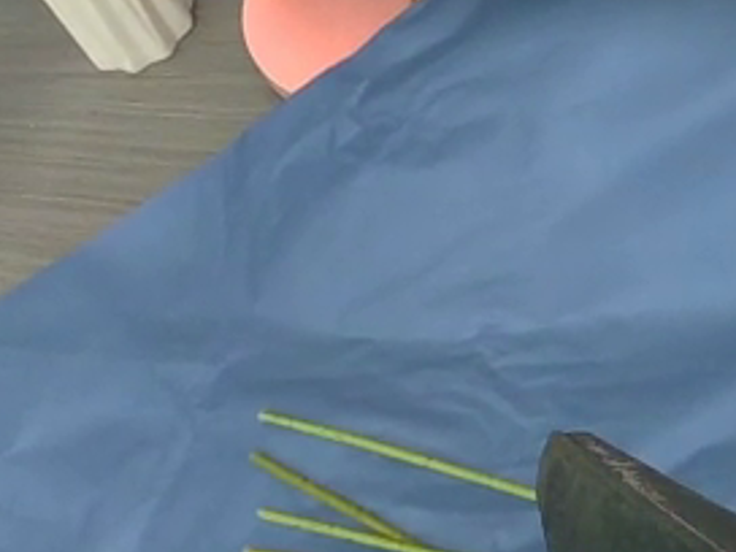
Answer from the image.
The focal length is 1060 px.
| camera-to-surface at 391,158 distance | 54.5 centimeters |
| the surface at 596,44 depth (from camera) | 51.3 centimeters |
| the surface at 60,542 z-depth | 52.9 centimeters |
